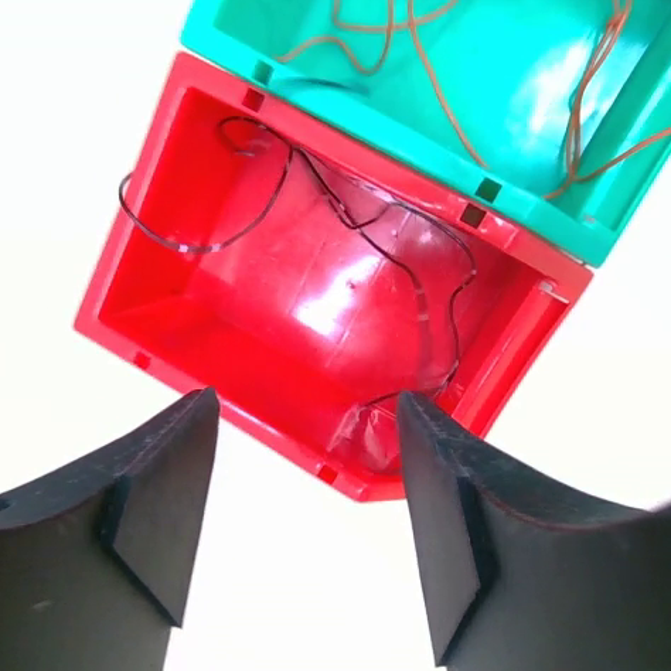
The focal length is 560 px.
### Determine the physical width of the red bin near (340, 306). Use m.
0.118

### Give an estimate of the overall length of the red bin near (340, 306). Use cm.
17.8

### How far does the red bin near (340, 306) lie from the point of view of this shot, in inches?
11.3

